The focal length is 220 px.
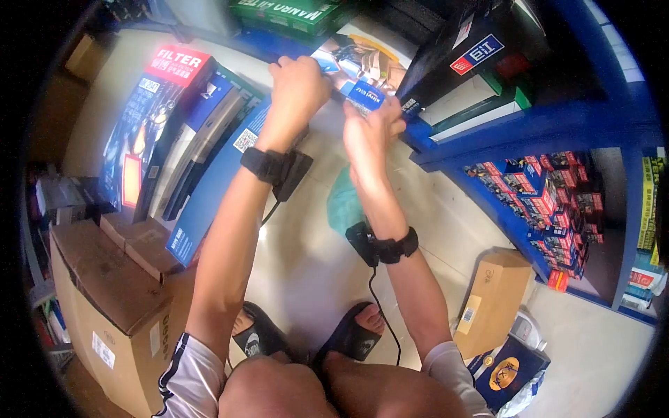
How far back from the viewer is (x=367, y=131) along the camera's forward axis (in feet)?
0.77

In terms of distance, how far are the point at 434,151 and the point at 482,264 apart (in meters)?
0.39

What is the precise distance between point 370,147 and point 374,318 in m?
0.45

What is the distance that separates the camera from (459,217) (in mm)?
576

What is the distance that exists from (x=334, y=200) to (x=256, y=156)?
259 mm

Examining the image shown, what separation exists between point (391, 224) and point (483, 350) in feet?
2.37

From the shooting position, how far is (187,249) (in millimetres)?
290

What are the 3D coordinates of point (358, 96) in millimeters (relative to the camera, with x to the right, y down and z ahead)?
(21, -204, 320)

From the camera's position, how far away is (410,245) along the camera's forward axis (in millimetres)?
266

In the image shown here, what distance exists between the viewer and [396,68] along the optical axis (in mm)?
347

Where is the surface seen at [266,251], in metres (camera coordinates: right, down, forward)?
(-0.198, 0.083, 0.501)

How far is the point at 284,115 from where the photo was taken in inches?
8.27

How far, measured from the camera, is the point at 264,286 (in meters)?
0.50

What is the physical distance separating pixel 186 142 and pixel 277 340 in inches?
19.47

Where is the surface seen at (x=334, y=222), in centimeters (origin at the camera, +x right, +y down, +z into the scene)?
(-2.7, 1.1, 49.1)

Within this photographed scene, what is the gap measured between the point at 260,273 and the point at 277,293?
67mm

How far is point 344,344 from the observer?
490 mm

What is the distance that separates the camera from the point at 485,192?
0.49 metres
